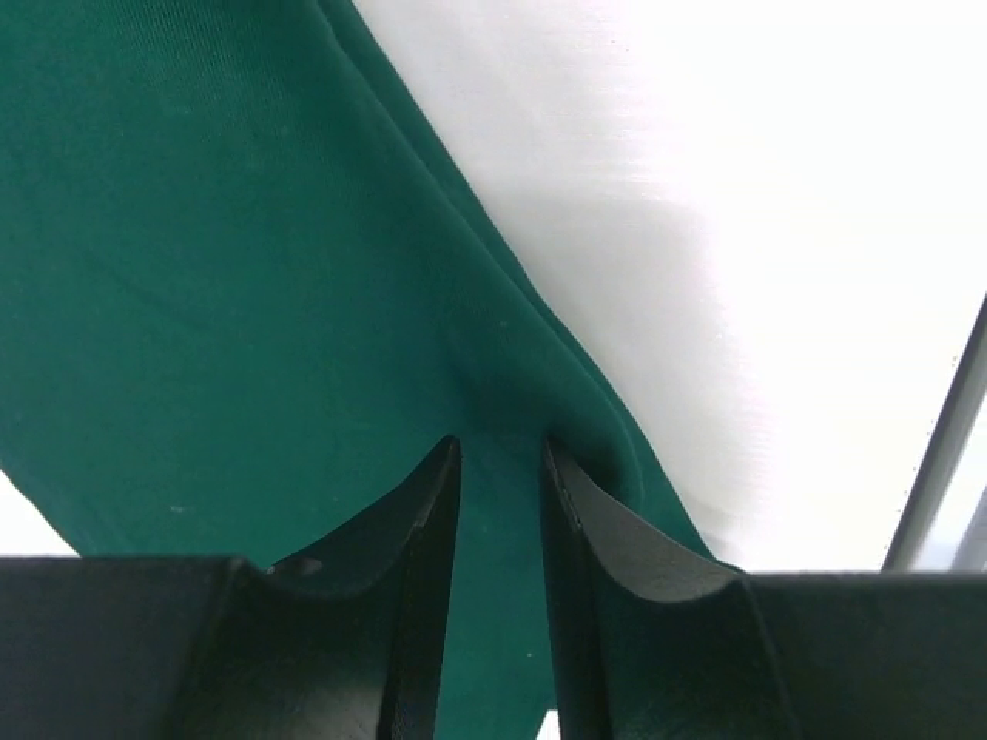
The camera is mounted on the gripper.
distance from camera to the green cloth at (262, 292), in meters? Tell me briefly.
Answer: Roughly 0.170 meters from the viewpoint.
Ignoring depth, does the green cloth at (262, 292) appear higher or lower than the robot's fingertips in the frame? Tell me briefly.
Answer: In the frame, the green cloth at (262, 292) appears higher than the robot's fingertips.
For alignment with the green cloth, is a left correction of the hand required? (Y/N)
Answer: Y
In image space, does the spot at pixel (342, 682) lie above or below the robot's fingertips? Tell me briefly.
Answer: In the photo, the spot at pixel (342, 682) is below the robot's fingertips.
